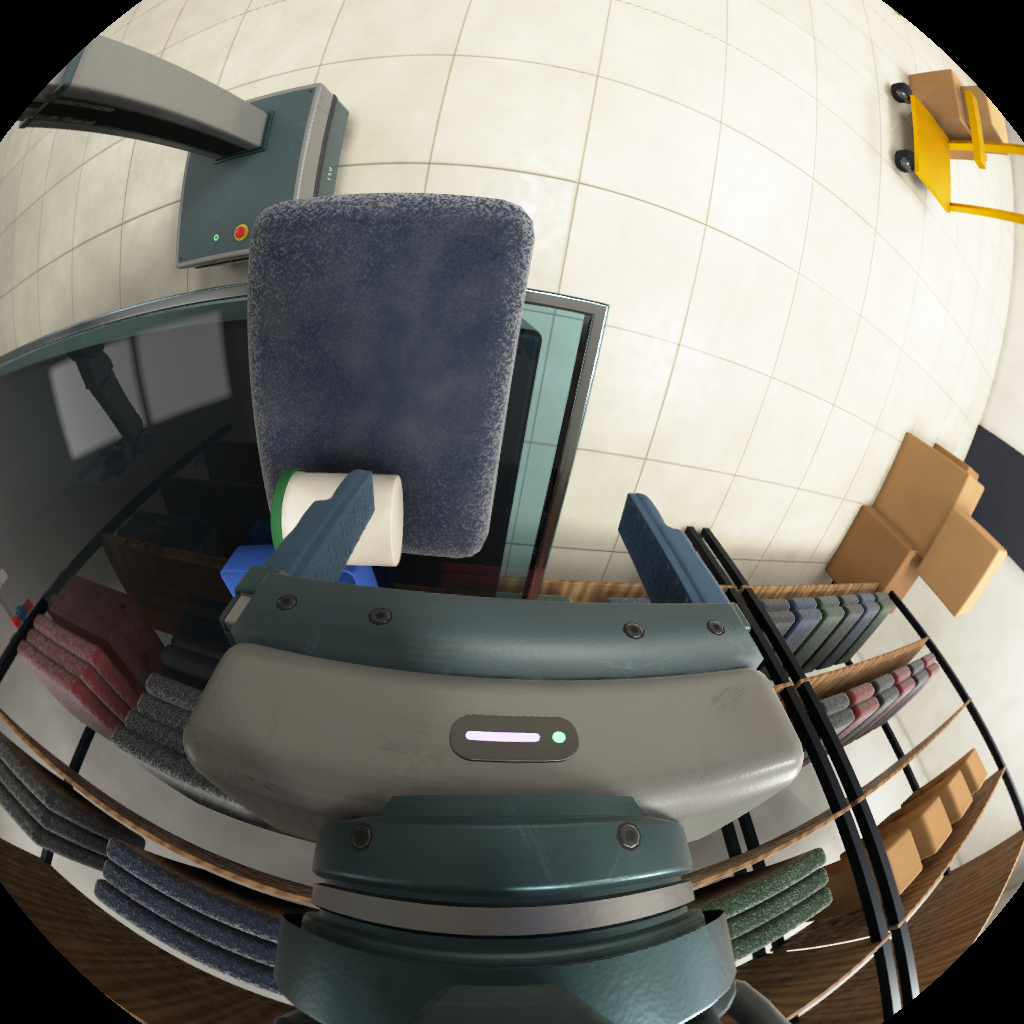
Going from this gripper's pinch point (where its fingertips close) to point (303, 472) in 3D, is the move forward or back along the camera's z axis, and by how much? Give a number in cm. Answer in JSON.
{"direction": "forward", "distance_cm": 12.1}

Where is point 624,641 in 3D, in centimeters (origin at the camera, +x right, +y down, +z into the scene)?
(2.2, 2.5, 7.0)

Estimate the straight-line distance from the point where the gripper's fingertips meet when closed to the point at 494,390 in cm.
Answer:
15.3

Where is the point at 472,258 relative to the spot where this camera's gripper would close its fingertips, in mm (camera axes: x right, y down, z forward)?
(-23, -174, 63)

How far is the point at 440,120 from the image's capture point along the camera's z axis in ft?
2.264

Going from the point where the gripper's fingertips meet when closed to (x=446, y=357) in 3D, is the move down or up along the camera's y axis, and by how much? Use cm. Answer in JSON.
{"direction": "up", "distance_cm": 11.1}

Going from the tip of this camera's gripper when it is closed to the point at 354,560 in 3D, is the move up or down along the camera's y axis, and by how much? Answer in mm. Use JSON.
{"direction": "down", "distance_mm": 42}

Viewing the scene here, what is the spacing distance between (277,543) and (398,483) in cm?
10.8

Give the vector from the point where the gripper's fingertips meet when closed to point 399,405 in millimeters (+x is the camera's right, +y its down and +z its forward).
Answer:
(-84, -79, 121)

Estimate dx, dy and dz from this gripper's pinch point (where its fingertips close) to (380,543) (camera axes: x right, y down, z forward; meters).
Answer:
(-0.091, 0.028, 0.102)

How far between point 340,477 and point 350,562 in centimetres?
6.7

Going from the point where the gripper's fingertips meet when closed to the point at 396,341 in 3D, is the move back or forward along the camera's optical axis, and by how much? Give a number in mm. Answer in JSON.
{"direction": "forward", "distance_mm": 92}

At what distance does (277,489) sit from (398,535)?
106 mm

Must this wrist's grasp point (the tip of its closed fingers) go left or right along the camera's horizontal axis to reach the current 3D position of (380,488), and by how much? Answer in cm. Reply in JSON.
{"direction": "left", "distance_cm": 9.2}

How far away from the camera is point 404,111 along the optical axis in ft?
2.151

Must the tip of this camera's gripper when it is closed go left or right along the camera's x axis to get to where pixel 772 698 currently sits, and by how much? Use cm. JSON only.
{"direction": "right", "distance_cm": 5.6}

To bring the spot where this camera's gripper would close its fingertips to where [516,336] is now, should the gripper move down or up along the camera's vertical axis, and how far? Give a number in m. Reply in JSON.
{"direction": "up", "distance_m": 0.134}

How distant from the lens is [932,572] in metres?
1.077

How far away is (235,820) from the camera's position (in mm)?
1018

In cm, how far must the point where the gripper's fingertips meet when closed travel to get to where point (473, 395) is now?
15.0
